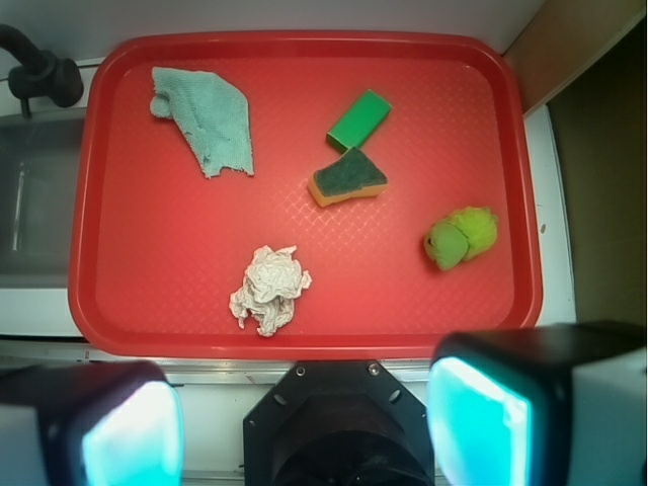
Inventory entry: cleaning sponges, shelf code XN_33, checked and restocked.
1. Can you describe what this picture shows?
A red tray seen from above holds a few small items, including a cloth, a sponge, a green block, a crumpled wad and a soft-looking green object, with parts of a gripper at the bottom edge.
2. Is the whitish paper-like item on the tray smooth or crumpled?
It is crumpled.
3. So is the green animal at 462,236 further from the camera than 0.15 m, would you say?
yes
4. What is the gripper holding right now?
Nothing.
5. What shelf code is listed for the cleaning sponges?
The shelf code is XN_33.
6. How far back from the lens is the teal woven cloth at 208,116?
0.305 m.
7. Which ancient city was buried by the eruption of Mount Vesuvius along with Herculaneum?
Pompeii was buried by the eruption in AD 79.
